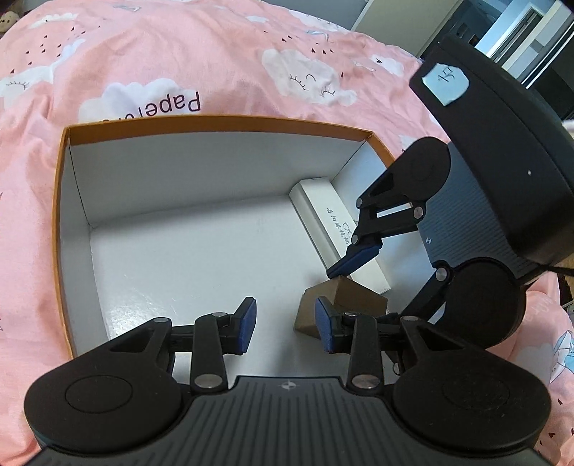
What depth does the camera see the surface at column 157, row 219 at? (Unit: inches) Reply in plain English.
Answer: Looking through the camera, the surface at column 157, row 219 is about 9 inches away.
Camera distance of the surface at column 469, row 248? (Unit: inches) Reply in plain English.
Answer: The distance between the camera and the surface at column 469, row 248 comes out to 4 inches.
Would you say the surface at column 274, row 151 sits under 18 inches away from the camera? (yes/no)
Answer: Yes
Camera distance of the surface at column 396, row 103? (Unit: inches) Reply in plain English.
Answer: The distance from the camera to the surface at column 396, row 103 is 23 inches.
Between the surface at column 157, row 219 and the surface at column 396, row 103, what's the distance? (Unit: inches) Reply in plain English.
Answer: The direct distance between the surface at column 157, row 219 and the surface at column 396, row 103 works out to 25 inches.
